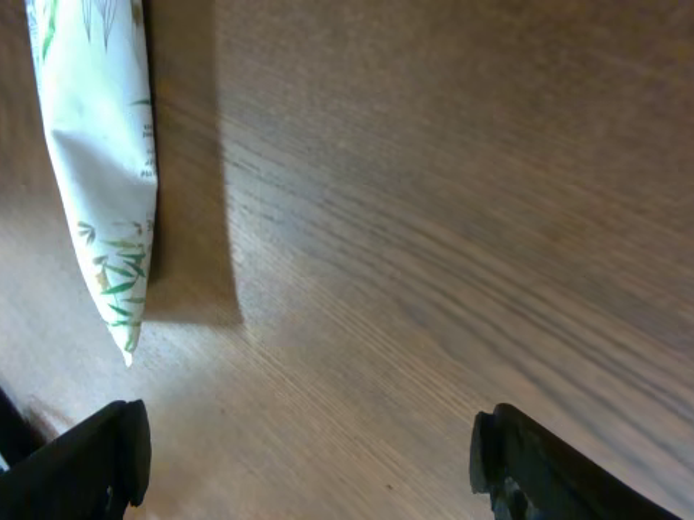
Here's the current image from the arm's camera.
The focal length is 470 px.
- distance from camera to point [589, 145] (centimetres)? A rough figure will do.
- The depth is 15 centimetres.
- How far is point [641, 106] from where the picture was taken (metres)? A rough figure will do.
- Its depth is about 0.14 metres.
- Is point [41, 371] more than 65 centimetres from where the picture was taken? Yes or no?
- No
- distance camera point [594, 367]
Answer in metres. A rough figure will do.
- The depth is 0.16 metres.
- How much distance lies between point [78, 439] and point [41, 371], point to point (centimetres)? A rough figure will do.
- Somewhere around 36 centimetres.
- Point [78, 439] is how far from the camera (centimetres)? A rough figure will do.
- Roughly 7 centimetres from the viewpoint.
